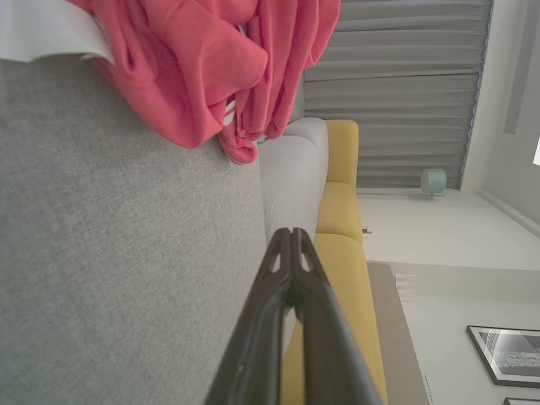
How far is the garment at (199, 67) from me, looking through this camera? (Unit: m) 0.12 m
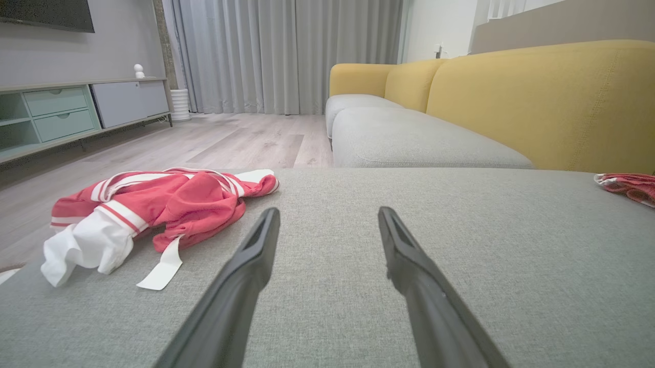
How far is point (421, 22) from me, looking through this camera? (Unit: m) 2.53 m
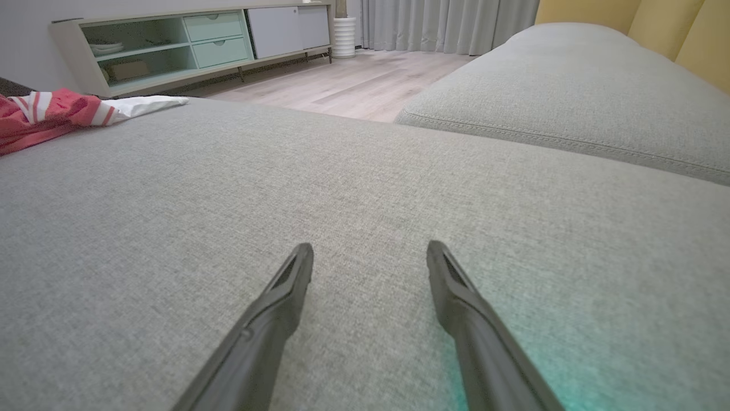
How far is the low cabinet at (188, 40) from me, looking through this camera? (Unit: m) 1.68 m
